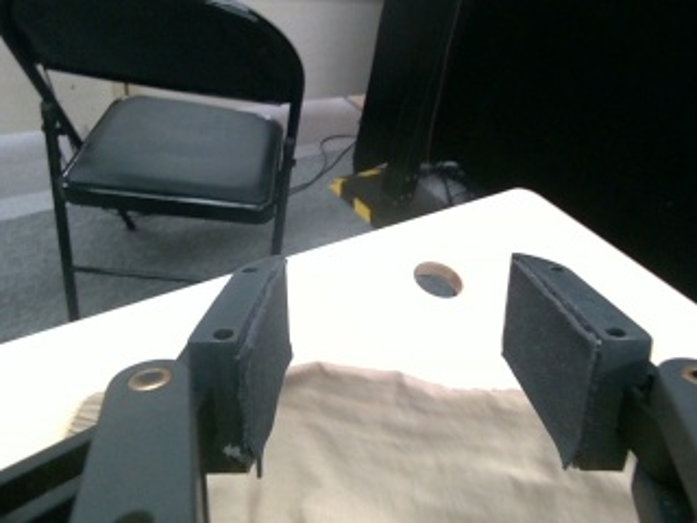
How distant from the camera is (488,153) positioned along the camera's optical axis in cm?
161.4

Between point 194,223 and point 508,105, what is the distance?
1046mm

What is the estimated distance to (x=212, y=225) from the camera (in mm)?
1439

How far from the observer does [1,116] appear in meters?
1.146

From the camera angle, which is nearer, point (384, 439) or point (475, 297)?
point (384, 439)

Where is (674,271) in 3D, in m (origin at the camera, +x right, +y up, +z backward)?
(0.828, -0.025, -1.186)

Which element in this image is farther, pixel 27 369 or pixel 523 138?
pixel 523 138

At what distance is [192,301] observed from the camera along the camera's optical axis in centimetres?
38.1

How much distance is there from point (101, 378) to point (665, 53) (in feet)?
4.306

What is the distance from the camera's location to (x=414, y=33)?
1.352 meters

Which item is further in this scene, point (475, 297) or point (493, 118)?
point (493, 118)

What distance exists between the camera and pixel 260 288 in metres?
0.089

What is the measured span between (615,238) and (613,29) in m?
0.541

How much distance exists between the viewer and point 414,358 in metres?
0.379

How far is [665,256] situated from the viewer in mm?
1198

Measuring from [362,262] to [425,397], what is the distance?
165 millimetres

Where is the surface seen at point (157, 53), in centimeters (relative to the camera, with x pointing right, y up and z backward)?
(-29.0, 31.6, -71.8)
